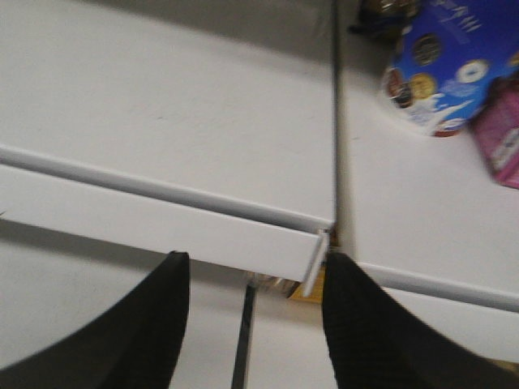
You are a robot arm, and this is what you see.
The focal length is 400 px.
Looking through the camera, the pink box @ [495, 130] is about 10in away.
